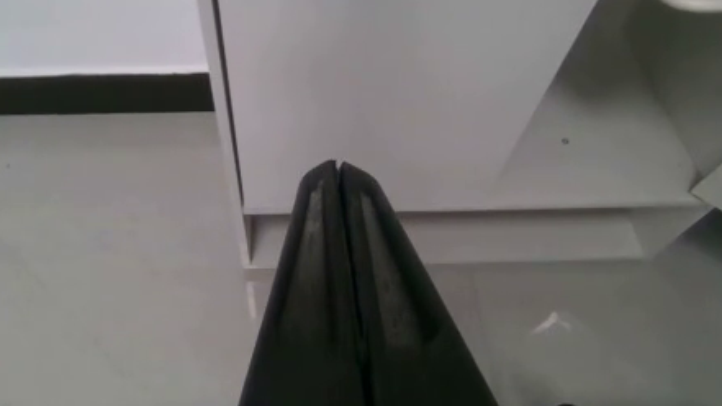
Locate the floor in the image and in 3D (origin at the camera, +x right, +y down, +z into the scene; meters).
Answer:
[18,279], at (-0.354, 0.079, 0.513)

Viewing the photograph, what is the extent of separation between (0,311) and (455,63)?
485mm

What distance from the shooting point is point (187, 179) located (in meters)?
0.600

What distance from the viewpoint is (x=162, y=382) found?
48.4 centimetres

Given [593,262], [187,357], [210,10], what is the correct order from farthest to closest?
[593,262], [187,357], [210,10]

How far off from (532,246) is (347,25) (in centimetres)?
37.9

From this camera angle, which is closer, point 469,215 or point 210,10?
point 210,10

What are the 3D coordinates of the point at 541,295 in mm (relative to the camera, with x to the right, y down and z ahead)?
(184, 97, 588)

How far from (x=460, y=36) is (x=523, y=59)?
0.047 m

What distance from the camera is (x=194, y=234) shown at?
567 mm

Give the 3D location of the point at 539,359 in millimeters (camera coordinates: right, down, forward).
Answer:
(172, 154, 552)

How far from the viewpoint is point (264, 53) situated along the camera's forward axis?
1.031 ft

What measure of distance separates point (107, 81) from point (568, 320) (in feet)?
1.866

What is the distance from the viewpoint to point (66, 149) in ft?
1.962

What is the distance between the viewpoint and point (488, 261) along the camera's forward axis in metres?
0.591

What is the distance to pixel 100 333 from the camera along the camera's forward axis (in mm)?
498

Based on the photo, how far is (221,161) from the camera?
62.1 cm
